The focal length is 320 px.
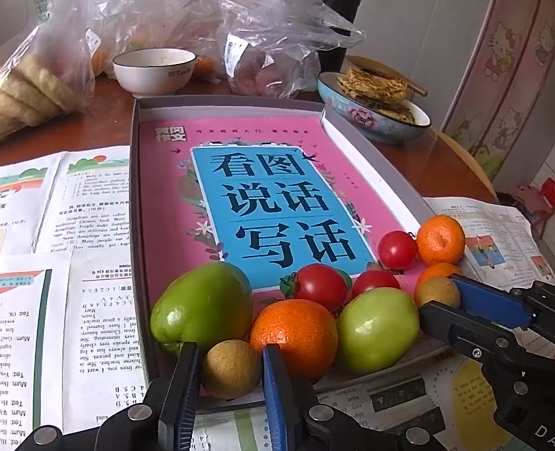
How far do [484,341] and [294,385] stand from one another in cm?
9.5

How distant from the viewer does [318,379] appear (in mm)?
129

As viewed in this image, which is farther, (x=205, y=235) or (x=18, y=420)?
(x=205, y=235)

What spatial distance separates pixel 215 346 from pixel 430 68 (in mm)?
1637

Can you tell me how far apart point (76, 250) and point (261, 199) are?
14.4cm

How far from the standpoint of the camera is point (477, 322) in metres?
0.124

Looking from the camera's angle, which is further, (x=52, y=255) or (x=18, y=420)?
(x=52, y=255)

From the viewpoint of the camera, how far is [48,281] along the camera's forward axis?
16.2cm

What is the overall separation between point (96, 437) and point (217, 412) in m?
0.057

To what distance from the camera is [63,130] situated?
0.300 meters

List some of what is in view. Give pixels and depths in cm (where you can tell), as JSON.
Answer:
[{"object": "grey tray", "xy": [137, 227]}, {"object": "small brown fruit", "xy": [231, 370], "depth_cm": 10.5}, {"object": "white bowl", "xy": [153, 68], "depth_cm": 33.3}]

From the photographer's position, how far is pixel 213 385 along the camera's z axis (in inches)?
4.10

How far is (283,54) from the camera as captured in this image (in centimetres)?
38.9

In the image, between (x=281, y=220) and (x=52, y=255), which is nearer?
(x=52, y=255)

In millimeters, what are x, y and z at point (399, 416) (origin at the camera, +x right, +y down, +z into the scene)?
(77, 109, 153)

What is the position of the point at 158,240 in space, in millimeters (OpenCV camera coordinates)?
(-77, 9, 195)

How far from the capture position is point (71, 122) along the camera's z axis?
31.4cm

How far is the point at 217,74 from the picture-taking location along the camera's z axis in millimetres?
460
